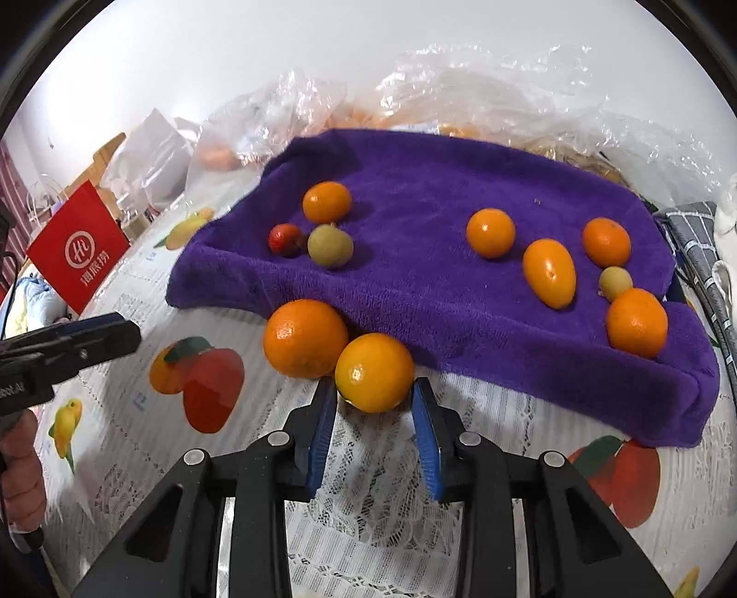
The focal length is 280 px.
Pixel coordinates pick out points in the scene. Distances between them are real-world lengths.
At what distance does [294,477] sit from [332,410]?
38 millimetres

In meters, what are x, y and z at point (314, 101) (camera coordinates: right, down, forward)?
(-0.069, -0.247, 0.258)

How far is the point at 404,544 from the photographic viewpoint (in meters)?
0.09

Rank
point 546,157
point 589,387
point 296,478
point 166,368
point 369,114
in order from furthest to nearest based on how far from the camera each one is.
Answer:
point 369,114, point 546,157, point 166,368, point 589,387, point 296,478

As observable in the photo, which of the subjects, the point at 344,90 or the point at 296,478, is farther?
the point at 344,90

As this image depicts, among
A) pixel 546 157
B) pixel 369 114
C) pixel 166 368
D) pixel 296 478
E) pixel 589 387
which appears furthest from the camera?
pixel 369 114

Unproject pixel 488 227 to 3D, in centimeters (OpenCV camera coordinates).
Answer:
(6.8, -5.1, 15.3)

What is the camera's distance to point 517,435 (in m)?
0.11

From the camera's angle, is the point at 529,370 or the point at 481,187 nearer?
the point at 529,370

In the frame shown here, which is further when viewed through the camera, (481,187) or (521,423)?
(481,187)

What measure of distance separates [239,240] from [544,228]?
0.22m

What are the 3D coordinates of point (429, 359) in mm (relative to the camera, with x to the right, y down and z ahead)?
(26, 22, 130)

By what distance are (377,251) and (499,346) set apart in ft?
0.33

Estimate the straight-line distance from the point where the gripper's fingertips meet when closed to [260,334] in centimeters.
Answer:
7.7

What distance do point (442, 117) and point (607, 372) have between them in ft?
0.91

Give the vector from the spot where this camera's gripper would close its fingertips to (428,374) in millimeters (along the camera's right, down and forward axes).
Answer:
(25, -7, 4)

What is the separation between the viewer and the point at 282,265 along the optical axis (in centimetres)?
13.5

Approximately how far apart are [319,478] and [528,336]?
0.300 feet

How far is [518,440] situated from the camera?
108mm

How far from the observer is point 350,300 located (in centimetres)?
12.3

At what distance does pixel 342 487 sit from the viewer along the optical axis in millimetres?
106

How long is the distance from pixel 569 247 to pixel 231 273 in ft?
0.75

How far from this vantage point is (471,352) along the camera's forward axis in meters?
0.12

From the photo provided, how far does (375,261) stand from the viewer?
0.574 feet

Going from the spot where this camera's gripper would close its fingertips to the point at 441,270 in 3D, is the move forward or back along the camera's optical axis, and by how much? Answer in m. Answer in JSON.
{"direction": "forward", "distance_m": 0.037}

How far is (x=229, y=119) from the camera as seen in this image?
0.888 feet

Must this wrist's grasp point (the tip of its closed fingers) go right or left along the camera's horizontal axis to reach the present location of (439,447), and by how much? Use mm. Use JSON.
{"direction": "right", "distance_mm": 18}
